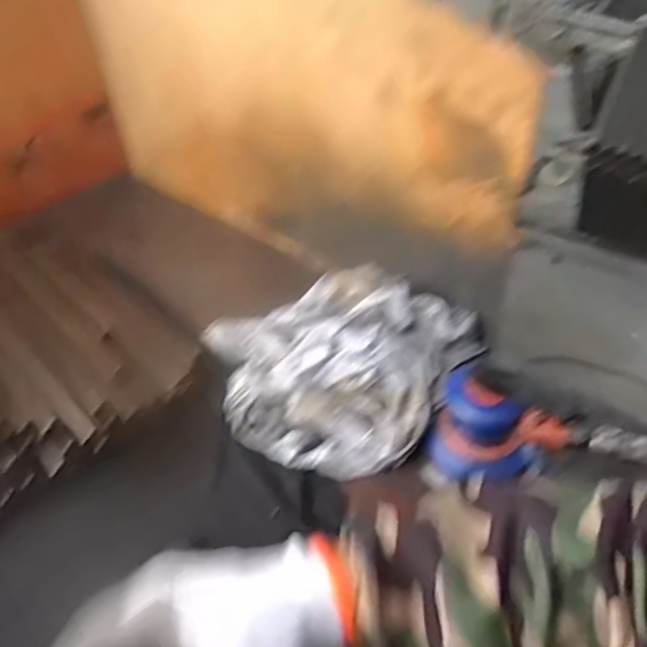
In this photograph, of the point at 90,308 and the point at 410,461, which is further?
the point at 90,308

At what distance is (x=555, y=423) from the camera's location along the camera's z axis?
0.487 metres

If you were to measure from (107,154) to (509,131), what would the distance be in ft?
2.356

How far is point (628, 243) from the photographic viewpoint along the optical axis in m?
1.429

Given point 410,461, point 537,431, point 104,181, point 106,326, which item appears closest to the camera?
point 537,431

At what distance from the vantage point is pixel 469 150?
540 millimetres

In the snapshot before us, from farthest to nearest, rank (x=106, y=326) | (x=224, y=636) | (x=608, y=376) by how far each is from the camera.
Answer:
1. (x=608, y=376)
2. (x=106, y=326)
3. (x=224, y=636)

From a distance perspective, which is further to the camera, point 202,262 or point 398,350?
point 202,262

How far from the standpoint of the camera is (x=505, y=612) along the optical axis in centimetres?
32.2

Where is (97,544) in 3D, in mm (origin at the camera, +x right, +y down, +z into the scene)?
(-189, 186, 501)

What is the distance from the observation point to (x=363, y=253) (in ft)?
2.391

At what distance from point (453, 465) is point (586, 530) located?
20.9cm

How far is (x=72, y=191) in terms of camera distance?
970 millimetres

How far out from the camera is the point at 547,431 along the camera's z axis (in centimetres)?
48.8

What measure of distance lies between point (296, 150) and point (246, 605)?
0.533 m

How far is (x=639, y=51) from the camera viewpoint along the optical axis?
127.6 cm

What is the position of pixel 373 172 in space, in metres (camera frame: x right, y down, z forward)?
(0.054, -0.163, 0.646)

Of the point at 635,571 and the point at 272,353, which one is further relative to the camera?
the point at 272,353

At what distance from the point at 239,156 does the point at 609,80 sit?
1.075m

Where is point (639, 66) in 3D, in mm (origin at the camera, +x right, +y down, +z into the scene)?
(684, -555, 1292)

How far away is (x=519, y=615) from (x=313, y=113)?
528mm

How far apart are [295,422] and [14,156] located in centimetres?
64.6

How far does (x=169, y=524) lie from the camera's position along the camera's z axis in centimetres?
51.2
